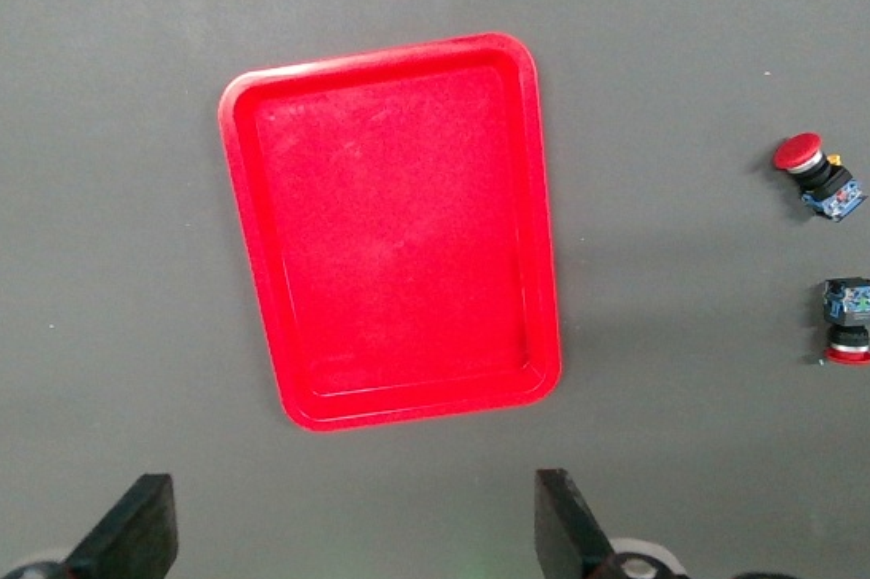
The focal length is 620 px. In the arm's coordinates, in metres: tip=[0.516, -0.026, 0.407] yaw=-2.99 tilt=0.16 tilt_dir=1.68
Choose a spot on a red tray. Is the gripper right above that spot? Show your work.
Red tray: pixel (392, 233)
Going straight down, the gripper lands at: (387, 234)
Error right in the picture ≈ 0.004 m
Error up in the picture ≈ 0.001 m
Picture right, in the arm's axes = (cos(yaw), sin(yaw)) = (cos(-2.99), sin(-2.99)) = (-0.989, -0.151)
Picture up, in the arm's axes = (-sin(yaw), cos(yaw)) = (0.151, -0.989)
Move = error right * picture right + error up * picture up = 0.004 * (-0.989, -0.151) + 0.001 * (0.151, -0.989) = (-0.004, -0.002) m
New position = tip + move = (0.516, -0.026) + (-0.004, -0.002) = (0.512, -0.028) m
Length of the move = sqrt((-0.004)^2 + (-0.002)^2) = 0.004 m
Lined up (within 0.02 m)? 0.004 < 0.02, so yes
